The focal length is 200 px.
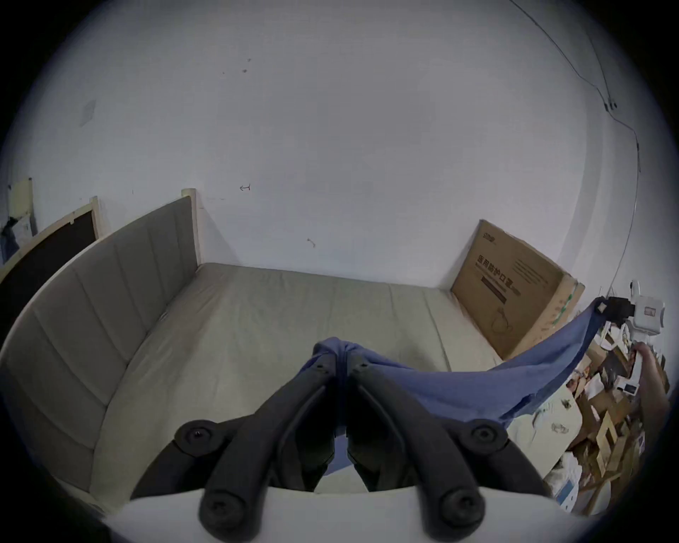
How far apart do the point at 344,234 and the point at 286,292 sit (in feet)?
1.238

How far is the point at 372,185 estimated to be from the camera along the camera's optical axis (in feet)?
2.738

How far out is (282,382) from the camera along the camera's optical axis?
49.1 cm

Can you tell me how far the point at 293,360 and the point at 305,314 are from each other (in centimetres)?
21.5

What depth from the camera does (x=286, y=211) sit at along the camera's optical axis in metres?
0.853

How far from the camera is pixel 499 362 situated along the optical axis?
67.8 centimetres

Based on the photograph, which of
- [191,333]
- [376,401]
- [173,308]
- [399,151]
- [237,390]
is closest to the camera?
[376,401]

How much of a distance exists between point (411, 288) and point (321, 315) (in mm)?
584

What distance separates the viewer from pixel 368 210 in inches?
35.24

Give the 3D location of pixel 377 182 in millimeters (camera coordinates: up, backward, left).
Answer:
(402, -828, -167)

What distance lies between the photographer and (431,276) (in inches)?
44.54

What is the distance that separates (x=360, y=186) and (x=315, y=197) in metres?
0.200

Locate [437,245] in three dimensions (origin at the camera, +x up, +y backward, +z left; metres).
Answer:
(0.149, -1.029, -0.542)

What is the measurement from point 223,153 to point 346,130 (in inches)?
20.96

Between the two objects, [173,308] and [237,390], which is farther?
[173,308]

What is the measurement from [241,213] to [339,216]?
452 millimetres

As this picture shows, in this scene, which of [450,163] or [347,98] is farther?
[450,163]

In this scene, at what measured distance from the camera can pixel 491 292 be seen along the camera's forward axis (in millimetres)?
860

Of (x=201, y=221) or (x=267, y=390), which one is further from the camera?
(x=201, y=221)

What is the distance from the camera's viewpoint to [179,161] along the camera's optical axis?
2.087 ft

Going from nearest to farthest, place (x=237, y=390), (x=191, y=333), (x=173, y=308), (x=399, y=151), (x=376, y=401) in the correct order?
1. (x=376, y=401)
2. (x=237, y=390)
3. (x=191, y=333)
4. (x=173, y=308)
5. (x=399, y=151)

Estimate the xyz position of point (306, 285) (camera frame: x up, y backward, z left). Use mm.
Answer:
(-58, -925, 156)

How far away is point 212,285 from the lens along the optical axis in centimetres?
77.0
